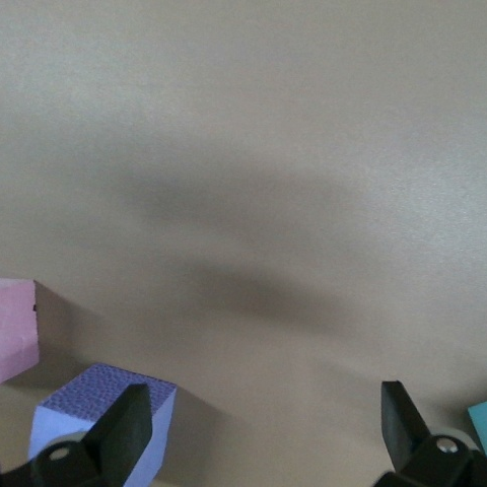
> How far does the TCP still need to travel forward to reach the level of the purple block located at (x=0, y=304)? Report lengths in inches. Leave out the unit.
3
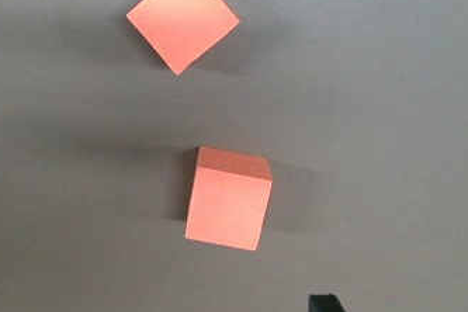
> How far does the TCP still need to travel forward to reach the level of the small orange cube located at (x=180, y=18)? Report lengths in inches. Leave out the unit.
10
